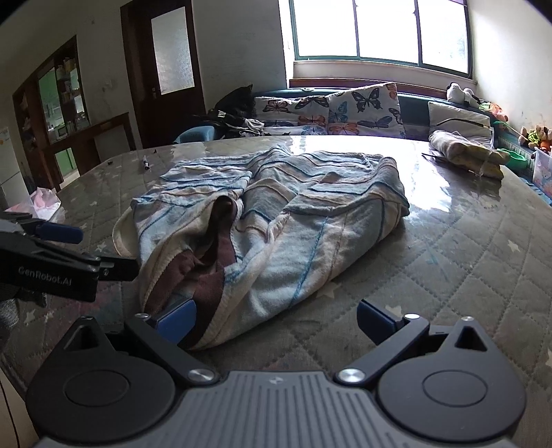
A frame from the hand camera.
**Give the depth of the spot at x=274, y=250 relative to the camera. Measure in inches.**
The camera is 9.2 inches from the spot at x=274, y=250.

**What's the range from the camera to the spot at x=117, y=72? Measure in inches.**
Around 76.0 inches.

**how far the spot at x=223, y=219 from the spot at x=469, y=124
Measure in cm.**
Somewhere around 214.7 centimeters.

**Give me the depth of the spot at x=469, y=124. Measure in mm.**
Looks like 1425 millimeters.

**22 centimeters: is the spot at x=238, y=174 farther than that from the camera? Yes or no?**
yes

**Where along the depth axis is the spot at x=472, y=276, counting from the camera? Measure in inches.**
It's about 7.3 inches away.

